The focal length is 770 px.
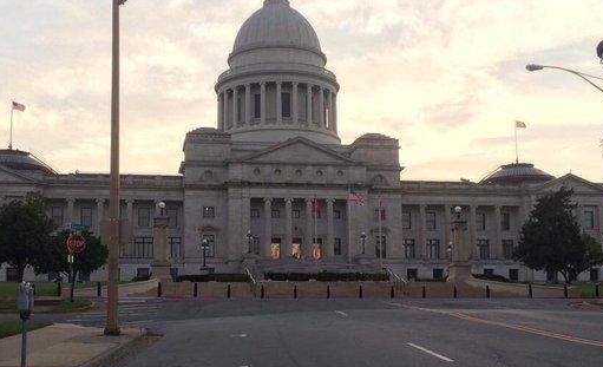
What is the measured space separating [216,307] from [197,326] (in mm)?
13058

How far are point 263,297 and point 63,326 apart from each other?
29434mm

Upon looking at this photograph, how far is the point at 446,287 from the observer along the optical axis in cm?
6067

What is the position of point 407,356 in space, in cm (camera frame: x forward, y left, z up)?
(1400, -193, -316)

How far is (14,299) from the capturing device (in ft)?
118

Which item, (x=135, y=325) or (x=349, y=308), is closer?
(x=135, y=325)

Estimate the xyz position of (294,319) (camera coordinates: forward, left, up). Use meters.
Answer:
(26.68, 0.25, -4.72)

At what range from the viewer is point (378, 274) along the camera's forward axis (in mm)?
75854

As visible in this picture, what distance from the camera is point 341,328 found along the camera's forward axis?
70.0 ft

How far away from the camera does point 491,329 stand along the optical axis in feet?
65.1

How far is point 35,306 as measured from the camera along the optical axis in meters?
35.6

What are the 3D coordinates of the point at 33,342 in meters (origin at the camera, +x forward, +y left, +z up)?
(17.55, 6.15, -3.66)

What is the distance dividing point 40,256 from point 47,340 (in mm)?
40771

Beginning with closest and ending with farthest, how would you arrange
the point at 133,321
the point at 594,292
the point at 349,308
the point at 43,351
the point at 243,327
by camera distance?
the point at 43,351, the point at 243,327, the point at 133,321, the point at 349,308, the point at 594,292

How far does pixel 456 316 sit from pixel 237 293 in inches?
1286

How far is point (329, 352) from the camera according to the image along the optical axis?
15320 millimetres

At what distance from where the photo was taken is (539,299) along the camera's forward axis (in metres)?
52.7

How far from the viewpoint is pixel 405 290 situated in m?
59.9

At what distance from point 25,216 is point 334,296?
922 inches

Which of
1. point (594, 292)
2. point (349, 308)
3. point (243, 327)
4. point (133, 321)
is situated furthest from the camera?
point (594, 292)

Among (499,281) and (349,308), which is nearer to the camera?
(349,308)

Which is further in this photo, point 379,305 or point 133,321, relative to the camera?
point 379,305

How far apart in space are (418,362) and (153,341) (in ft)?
28.3
